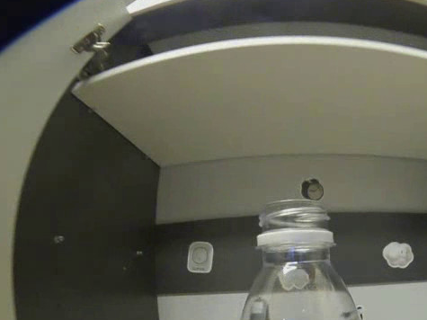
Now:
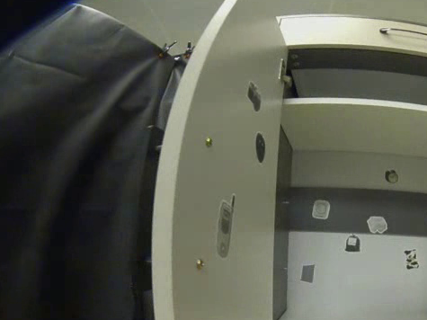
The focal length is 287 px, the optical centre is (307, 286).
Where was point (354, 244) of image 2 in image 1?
[261, 312]
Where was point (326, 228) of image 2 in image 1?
[213, 287]
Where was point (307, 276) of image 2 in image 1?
out of view
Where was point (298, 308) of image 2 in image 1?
out of view
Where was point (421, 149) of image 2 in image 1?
[355, 141]
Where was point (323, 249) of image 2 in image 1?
out of view
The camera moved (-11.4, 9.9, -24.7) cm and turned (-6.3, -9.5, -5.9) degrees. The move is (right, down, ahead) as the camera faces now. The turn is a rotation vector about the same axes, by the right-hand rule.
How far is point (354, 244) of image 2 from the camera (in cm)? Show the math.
Same point in image 1: (261, 312)
Lens distortion: too large to triangulate
Depth by eye: about 66.0 cm
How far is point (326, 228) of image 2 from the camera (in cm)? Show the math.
Same point in image 1: (213, 287)
Lens distortion: too large to triangulate
Depth by eye: about 66.0 cm
